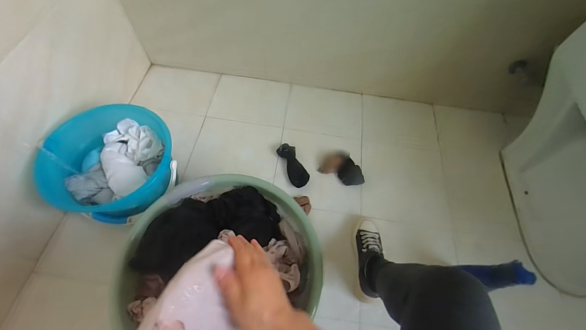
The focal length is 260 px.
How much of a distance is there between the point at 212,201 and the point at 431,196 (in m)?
0.721

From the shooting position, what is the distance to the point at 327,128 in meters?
1.041

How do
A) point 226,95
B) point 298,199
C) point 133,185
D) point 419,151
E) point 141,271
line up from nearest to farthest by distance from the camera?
1. point 141,271
2. point 133,185
3. point 298,199
4. point 419,151
5. point 226,95

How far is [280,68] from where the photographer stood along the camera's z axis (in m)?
1.160

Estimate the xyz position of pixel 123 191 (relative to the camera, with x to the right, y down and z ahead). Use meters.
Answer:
(-0.454, 0.070, 0.706)

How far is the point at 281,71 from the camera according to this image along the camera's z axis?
1165 mm

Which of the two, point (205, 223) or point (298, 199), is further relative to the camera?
point (298, 199)

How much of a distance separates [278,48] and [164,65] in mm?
492

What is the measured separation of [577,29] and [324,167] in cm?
80.2

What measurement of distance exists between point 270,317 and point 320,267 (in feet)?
1.033

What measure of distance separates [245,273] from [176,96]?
928mm

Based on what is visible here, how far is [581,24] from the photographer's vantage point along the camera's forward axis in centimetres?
72.4

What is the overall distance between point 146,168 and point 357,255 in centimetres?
66.1

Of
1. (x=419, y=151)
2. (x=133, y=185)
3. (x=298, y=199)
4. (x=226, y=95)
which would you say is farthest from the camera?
(x=226, y=95)

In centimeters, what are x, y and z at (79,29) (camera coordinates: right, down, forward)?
(-61.6, -38.9, 75.8)

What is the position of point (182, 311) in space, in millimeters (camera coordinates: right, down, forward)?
(-119, 157, 284)

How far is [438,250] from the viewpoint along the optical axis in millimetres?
868

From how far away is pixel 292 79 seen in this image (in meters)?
1.187

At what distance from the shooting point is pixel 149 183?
2.113 ft

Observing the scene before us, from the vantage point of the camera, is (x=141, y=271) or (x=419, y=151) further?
(x=419, y=151)

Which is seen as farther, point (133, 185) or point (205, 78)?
point (205, 78)

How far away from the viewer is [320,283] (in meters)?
0.585

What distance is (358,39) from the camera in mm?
1121
